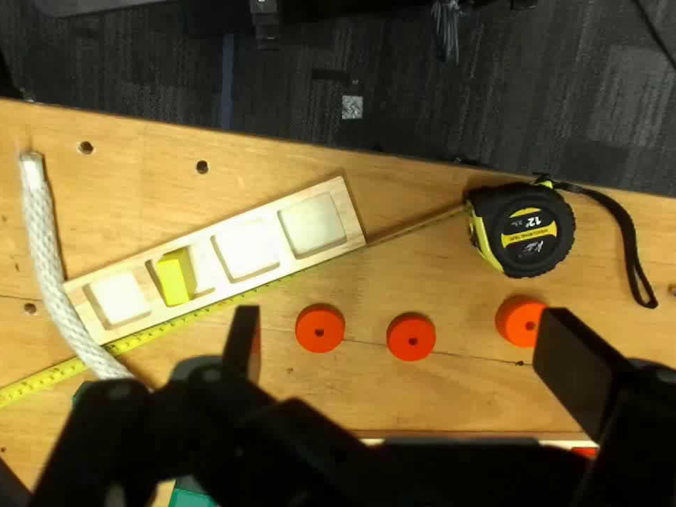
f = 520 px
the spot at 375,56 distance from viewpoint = 47 in
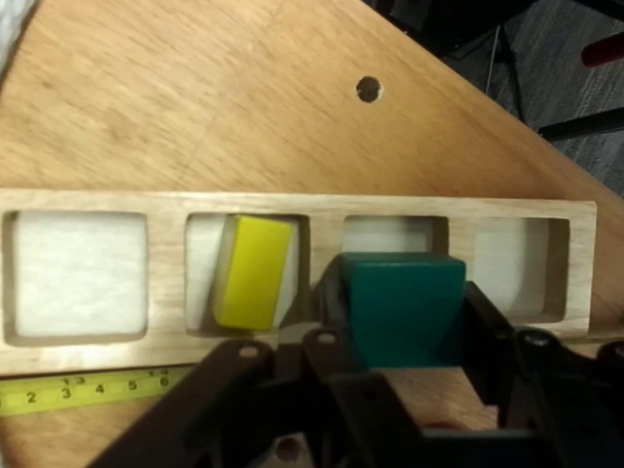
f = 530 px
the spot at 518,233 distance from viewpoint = 8 in
